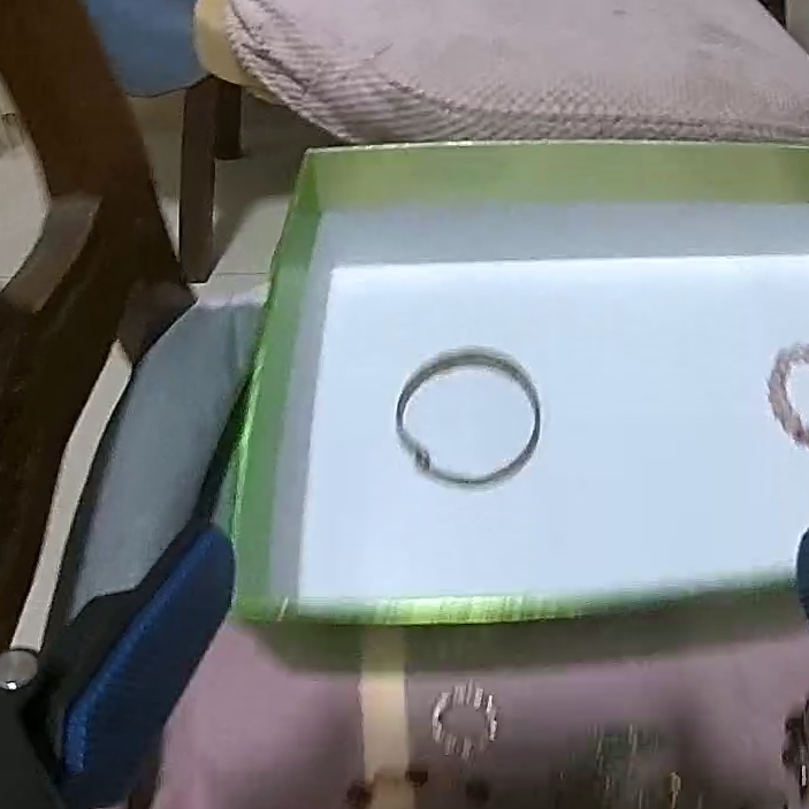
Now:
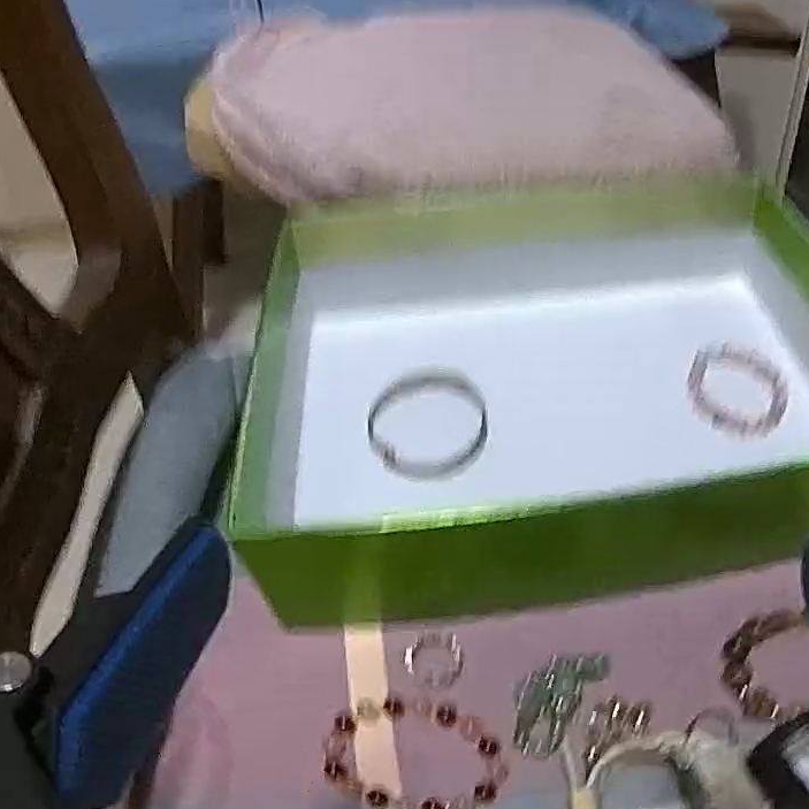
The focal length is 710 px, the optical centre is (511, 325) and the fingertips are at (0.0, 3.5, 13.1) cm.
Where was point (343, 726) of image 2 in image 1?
[357, 796]
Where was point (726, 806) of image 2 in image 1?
out of view
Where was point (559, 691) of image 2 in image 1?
[605, 769]
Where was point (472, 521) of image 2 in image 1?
[513, 589]
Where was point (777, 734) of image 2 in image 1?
out of view
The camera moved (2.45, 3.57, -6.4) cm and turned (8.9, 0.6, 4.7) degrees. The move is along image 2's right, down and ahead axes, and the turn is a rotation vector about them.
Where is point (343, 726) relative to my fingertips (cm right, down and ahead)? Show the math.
Match in image 1: (357, 796)
Lens distortion: too large to triangulate
Depth by eye ≈ 22.6 cm
Right of the camera ≈ -6.2 cm
Down from the camera ≈ 14.8 cm
From the fingertips = (right, down, depth) - fingertips = (-6.2, 14.8, 22.6) - (0.0, 3.5, 13.1) = (-6.2, 11.3, 9.5) cm
If I closed now, would that point be between the fingertips? no
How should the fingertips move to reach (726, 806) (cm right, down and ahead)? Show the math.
Match in image 1: out of view, so can't triangulate
Depth by eye ≈ 17.1 cm
Right of the camera ≈ 6.5 cm
Down from the camera ≈ 14.6 cm
From the fingertips = (right, down, depth) - fingertips = (6.5, 14.6, 17.1) - (0.0, 3.5, 13.1) = (6.5, 11.1, 4.0) cm
If I closed now, would that point be between the fingertips? no
